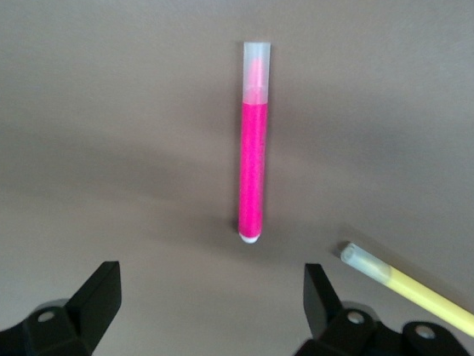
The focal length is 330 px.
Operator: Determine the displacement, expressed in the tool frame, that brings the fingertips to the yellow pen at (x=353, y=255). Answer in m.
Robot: 0.095 metres right, then 0.023 metres down, then 0.069 metres forward
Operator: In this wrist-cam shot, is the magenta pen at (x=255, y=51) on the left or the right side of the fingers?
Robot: Right
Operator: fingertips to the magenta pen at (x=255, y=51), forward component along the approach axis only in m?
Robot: About 0.036 metres
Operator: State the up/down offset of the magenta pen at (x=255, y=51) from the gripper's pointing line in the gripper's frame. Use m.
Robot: 0.114 metres up
